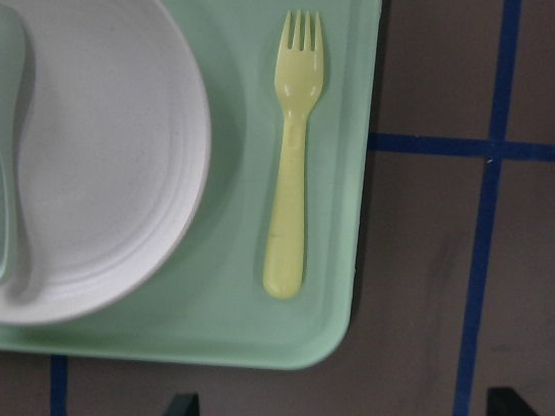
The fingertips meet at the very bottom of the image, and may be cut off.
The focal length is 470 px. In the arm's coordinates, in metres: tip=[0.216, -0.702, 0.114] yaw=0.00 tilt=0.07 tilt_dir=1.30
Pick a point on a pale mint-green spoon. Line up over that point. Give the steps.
Pale mint-green spoon: at (1, 31)
Spot straight below the gripper: (324, 326)
Offset right in the image ≈ -0.165 m
Offset up in the image ≈ 0.164 m
Image right, in the arm's axes = (cos(yaw), sin(yaw)) = (cos(0.00), sin(0.00)) = (1.000, 0.000)
Image up, in the arm's axes = (-sin(yaw), cos(yaw)) = (0.000, 1.000)
Move = offset right × image right + offset up × image up = -0.165 × (1.000, 0.000) + 0.164 × (0.000, 1.000) = (-0.165, 0.164) m
New position = tip + move = (0.216, -0.702) + (-0.165, 0.164) = (0.051, -0.538) m
Distance to move = √((-0.165)² + 0.164²) = 0.233 m
Lined up before moving (within 0.02 m)? 0.233 ≥ 0.02, so no
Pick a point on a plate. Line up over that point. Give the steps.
Plate: at (114, 122)
Spot straight below the gripper: (324, 326)
Offset right in the image ≈ -0.113 m
Offset up in the image ≈ 0.118 m
Image right, in the arm's axes = (cos(yaw), sin(yaw)) = (cos(0.00), sin(0.00)) = (1.000, 0.000)
Image up, in the arm's axes = (-sin(yaw), cos(yaw)) = (0.000, 1.000)
Move = offset right × image right + offset up × image up = -0.113 × (1.000, 0.000) + 0.118 × (0.000, 1.000) = (-0.113, 0.118) m
New position = tip + move = (0.216, -0.702) + (-0.113, 0.118) = (0.103, -0.584) m
Distance to move = √((-0.113)² + 0.118²) = 0.163 m
Lined up before moving (within 0.02 m)? 0.163 ≥ 0.02, so no
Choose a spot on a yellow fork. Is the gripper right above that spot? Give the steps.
Yellow fork: at (299, 64)
Spot straight below the gripper: (324, 326)
Offset right in the image ≈ -0.010 m
Offset up in the image ≈ 0.145 m
Image right, in the arm's axes = (cos(yaw), sin(yaw)) = (cos(0.00), sin(0.00)) = (1.000, 0.000)
Image up, in the arm's axes = (-sin(yaw), cos(yaw)) = (0.000, 1.000)
Move = offset right × image right + offset up × image up = -0.010 × (1.000, 0.000) + 0.145 × (0.000, 1.000) = (-0.010, 0.145) m
New position = tip + move = (0.216, -0.702) + (-0.010, 0.145) = (0.206, -0.557) m
Distance to move = √((-0.010)² + 0.145²) = 0.145 m
Lined up (within 0.02 m)? 0.145 ≥ 0.02, so no
